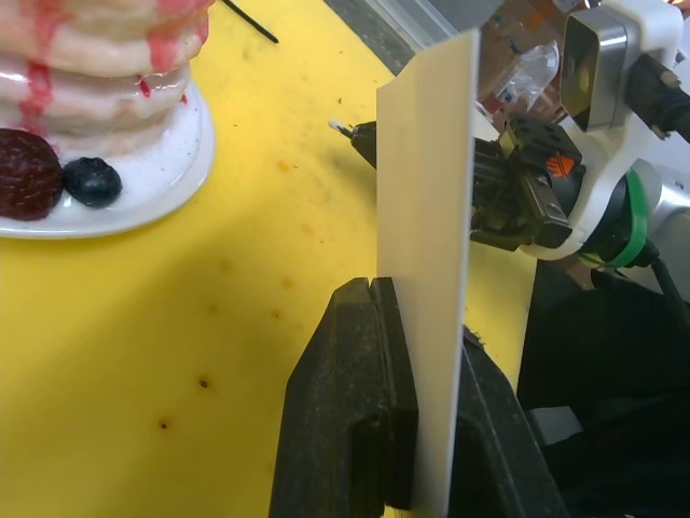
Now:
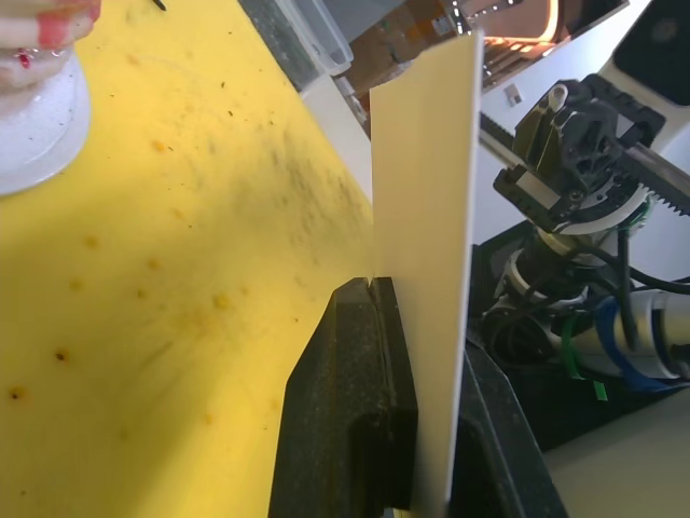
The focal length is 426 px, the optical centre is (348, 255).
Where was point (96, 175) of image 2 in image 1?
[226, 200]
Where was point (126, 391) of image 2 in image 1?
[271, 419]
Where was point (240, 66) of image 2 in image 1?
[355, 81]
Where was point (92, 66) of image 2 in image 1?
[216, 102]
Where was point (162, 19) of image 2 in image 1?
[276, 52]
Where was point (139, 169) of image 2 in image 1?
[266, 190]
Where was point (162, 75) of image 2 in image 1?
[280, 100]
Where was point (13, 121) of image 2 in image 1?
[146, 156]
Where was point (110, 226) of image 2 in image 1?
[242, 247]
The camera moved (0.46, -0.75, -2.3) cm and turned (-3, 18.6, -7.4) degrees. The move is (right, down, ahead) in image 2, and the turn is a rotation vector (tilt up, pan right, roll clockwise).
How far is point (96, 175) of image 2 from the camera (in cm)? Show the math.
Match in image 1: (226, 200)
Lens distortion: small
Without the rotation = (226, 200) rotated by (3, -18.6, 7.4) degrees = (64, 138)
Disparity in y = 138 - 175 = -37 px
Pixels from centre = 138 - 255 = -117 px
Depth = (focal length * move down - pixels from centre * move ahead) / disparity = (426 * (-0.75) - (-117) * (-2.3)) / (-37) = (-319.5 - 269.1) / (-37) = -588.6 / (-37) = 15.9 cm
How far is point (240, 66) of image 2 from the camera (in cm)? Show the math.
Match in image 1: (355, 81)
Lens distortion: small
Without the rotation = (355, 81) rotated by (3, -18.6, 7.4) degrees = (237, 40)
Disparity in y = 40 - 66 = -26 px
Pixels from centre = 40 - 255 = -215 px
Depth = (focal length * move down - pixels from centre * move ahead) / disparity = (426 * (-0.75) - (-215) * (-2.3)) / (-26) = (-319.5 - 494.5) / (-26) = -814 / (-26) = 31.3 cm
